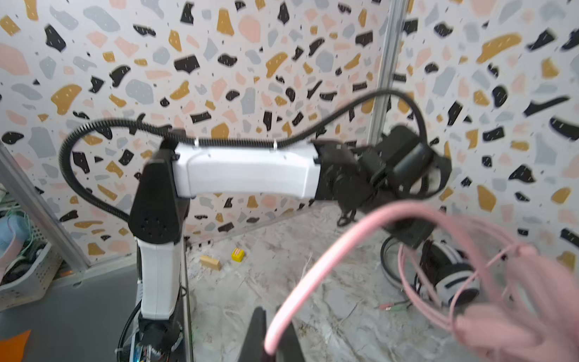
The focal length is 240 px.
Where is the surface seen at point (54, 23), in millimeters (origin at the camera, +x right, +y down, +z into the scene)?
(-466, -293, 435)

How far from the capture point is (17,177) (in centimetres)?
49.9

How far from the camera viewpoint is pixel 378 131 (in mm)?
873

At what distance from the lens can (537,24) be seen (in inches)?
18.66

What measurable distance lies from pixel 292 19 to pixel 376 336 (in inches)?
29.03

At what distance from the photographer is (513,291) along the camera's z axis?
35.2cm

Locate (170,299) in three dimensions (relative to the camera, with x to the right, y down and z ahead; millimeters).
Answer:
(-188, 174, 357)

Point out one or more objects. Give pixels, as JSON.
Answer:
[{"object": "pink cable", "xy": [283, 317]}]

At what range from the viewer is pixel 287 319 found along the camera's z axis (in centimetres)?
7.5

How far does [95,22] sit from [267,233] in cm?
65.4

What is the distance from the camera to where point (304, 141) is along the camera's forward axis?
31.7 centimetres

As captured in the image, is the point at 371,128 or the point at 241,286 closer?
the point at 241,286

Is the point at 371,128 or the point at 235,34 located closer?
the point at 235,34

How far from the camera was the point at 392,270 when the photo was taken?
0.668 meters

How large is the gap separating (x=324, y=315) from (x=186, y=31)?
0.705 meters

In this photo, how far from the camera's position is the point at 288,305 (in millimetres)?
76

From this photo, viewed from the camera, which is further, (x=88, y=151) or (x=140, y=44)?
(x=88, y=151)

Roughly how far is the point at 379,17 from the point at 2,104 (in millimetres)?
930
